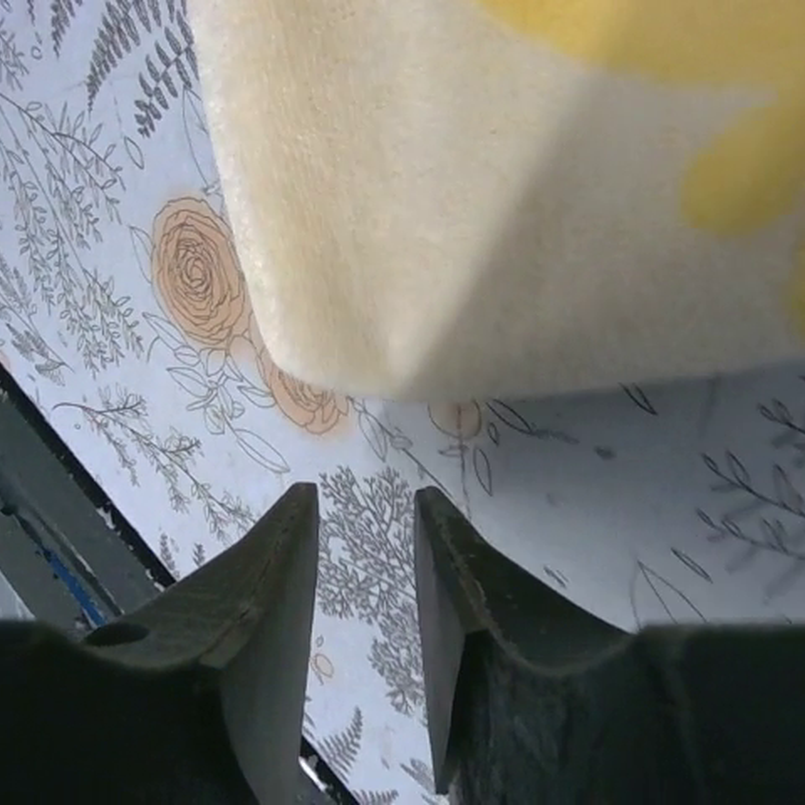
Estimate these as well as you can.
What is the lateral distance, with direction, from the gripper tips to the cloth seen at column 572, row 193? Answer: 32 mm right.
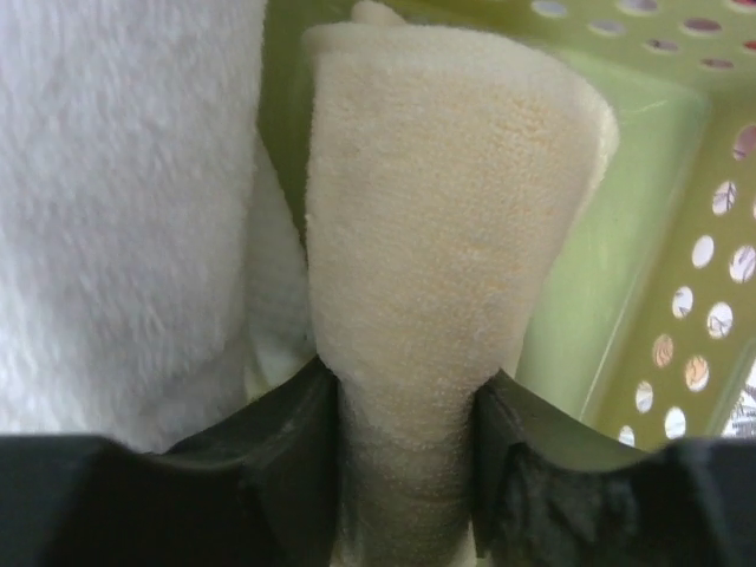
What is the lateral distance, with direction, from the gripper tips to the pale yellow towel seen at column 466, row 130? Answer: 11 mm right.
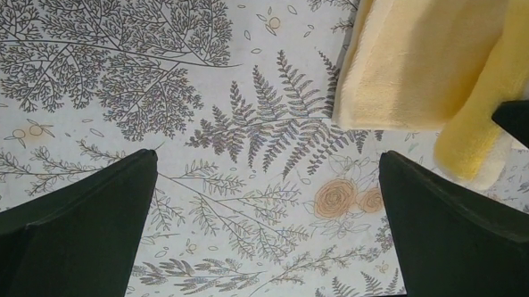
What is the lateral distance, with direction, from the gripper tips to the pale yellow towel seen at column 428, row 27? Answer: 112 mm right.
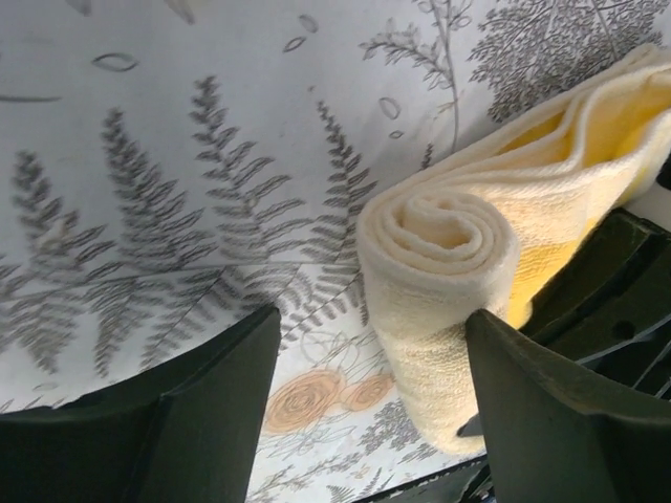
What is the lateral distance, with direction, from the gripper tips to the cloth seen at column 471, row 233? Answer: 30 mm right.
